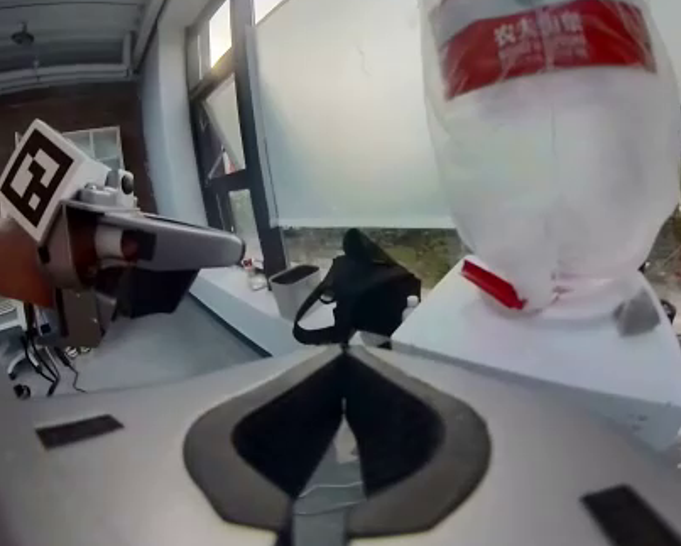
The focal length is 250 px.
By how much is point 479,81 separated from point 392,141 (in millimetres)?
809

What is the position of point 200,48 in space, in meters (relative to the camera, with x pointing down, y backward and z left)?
(-1.902, -1.542, 1.285)

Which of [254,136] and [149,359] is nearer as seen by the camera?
[254,136]

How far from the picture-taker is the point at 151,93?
5.621 feet

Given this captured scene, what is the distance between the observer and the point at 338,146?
41.17 inches

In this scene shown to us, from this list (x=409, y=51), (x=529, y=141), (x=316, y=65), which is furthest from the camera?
(x=316, y=65)

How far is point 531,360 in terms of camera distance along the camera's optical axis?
192mm

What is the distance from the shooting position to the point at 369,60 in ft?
2.548

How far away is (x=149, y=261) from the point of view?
158 mm

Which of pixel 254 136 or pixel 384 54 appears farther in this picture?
pixel 254 136

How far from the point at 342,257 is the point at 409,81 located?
696 millimetres

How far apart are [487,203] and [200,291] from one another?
7.696 ft

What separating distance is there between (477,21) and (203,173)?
233.5 cm

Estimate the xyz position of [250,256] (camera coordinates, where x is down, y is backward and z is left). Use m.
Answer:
(-0.116, -1.915, 0.688)

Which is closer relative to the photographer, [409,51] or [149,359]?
[409,51]

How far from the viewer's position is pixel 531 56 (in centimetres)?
10.8

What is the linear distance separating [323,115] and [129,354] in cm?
213.4

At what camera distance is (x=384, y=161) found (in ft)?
3.059

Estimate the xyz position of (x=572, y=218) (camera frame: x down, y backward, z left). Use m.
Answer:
(-0.031, -0.142, -0.167)

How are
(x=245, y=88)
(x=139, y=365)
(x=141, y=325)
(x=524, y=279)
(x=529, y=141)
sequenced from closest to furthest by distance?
(x=529, y=141) < (x=524, y=279) < (x=245, y=88) < (x=139, y=365) < (x=141, y=325)

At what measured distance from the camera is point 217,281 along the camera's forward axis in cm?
176.9

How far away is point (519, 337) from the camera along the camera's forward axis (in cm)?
22.0

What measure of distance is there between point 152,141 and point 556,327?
119.29 inches
